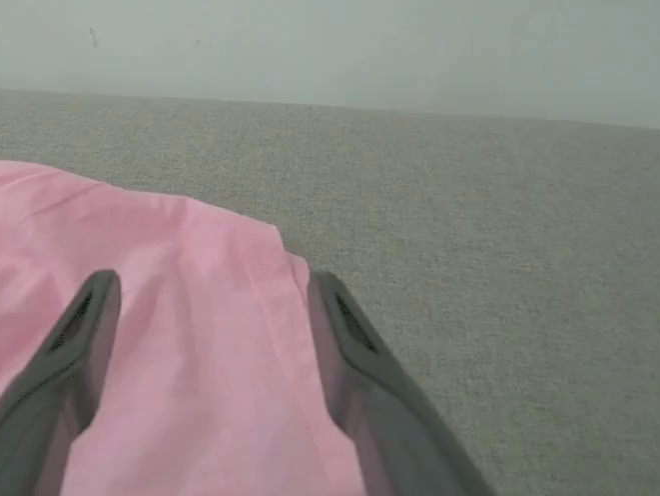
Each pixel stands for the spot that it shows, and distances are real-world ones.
Query: Work out how far point 547,175 is from point 173,58.
Result: 35 centimeters
Query: Determine whether point 596,472 is positioned farther from the camera than point 622,271. Write 1 for yes and 0 for no.
Result: 0
Query: I'm wondering how far point 363,261 is from point 596,472.
Result: 12 centimeters
Query: Tell me the distance between the camera and point 563,303.
Result: 24 centimeters
Query: What is the distance between point 622,271 and point 563,303, measured point to point?
Result: 4 centimeters
Query: In terms of distance from the camera, by what margin does point 173,58 exceed point 547,175?
Result: 14 centimeters
